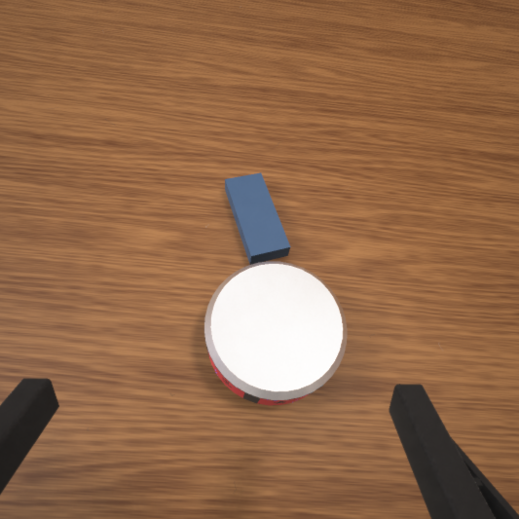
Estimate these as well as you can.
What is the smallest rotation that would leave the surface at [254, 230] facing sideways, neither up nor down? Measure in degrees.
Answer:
90
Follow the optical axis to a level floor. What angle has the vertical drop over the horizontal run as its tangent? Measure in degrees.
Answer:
61
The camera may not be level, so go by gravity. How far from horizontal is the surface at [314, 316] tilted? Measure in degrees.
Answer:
0
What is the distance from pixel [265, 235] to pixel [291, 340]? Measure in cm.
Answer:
9
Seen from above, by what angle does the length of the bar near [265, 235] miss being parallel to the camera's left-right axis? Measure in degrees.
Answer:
73
